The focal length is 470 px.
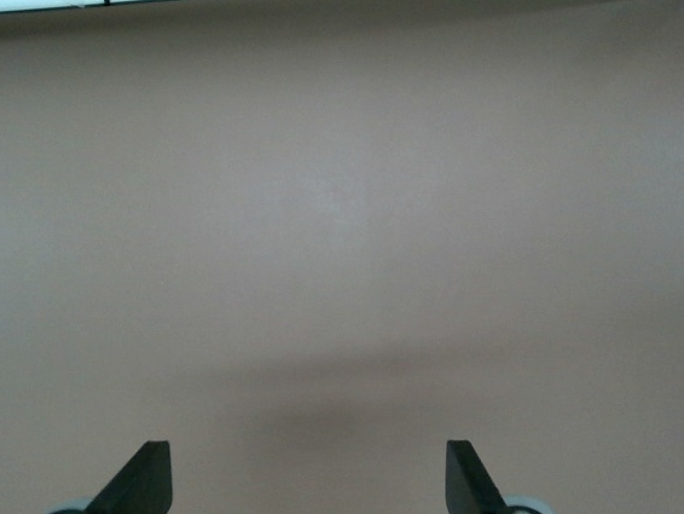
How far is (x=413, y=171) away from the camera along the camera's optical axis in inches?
23.40

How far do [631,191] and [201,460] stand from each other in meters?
0.647

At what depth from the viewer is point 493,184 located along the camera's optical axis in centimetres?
59.4

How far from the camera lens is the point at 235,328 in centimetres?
59.4

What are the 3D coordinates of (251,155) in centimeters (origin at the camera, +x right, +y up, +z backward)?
(-11.4, 12.8, -59.6)

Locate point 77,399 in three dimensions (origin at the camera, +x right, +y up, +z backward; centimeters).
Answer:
(-34.3, -18.5, -59.5)

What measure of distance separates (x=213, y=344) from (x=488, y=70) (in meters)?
0.491

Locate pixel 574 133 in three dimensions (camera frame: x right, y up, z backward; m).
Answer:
(0.293, 0.155, -0.593)

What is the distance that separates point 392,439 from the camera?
59.1 cm

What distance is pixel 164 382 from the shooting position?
1.950 feet

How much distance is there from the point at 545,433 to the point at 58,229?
677 millimetres

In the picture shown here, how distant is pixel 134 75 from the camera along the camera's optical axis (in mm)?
598

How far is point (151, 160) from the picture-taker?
59.7 centimetres

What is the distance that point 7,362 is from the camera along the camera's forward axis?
596 millimetres

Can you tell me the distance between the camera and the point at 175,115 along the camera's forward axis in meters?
0.597

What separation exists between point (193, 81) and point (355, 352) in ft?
1.312

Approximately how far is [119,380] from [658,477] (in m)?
0.704

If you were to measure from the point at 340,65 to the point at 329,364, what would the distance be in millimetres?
377
